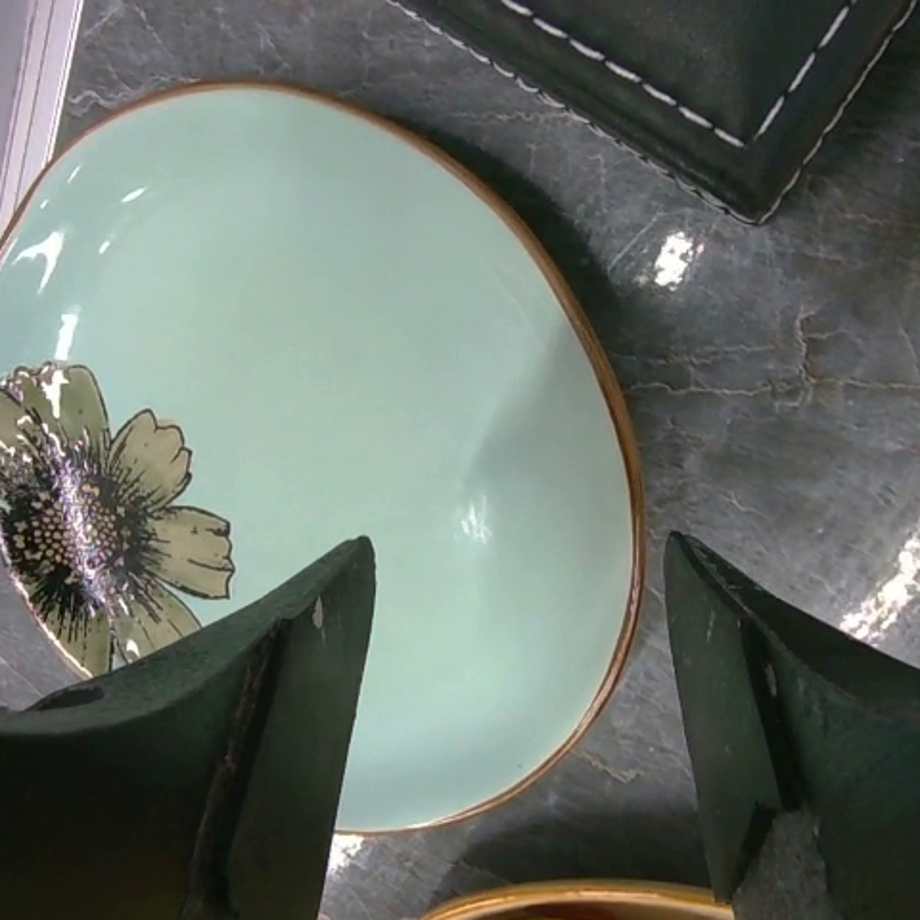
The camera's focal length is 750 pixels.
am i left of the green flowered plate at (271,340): no
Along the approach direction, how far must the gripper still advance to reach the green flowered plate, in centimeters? 6.8
